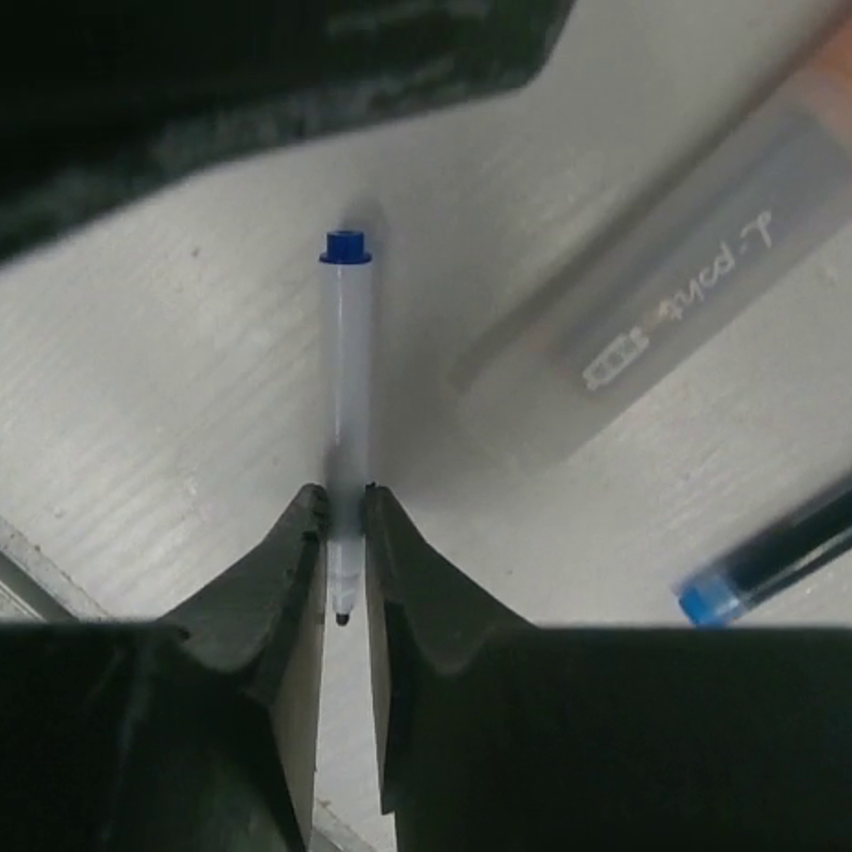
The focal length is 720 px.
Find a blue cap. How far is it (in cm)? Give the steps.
Position in the image: (707, 599)
Endpoints: (687, 617), (731, 587)
Size in the image = √((731 − 687)² + (617 − 587)²) = 53 px
True size ≈ 1.1 cm
Distance from the camera = focal length × true size / size in the image = 720 × 1.1 / 53 = 14.9 cm
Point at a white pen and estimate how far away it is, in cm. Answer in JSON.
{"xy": [347, 300], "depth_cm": 13.5}
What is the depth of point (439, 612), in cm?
8.2
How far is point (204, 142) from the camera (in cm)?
3.8
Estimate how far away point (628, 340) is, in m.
0.121
